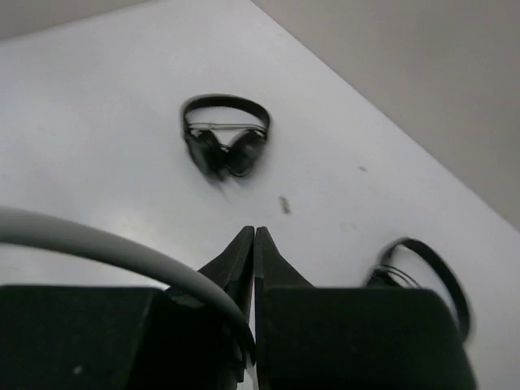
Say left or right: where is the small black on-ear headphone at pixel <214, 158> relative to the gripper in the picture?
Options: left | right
left
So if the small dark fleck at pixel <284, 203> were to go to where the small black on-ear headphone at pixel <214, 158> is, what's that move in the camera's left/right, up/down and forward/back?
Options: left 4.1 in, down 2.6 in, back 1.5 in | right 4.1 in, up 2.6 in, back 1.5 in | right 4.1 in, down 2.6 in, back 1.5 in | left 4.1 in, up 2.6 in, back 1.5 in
left 4.1 in, up 2.6 in, back 1.5 in
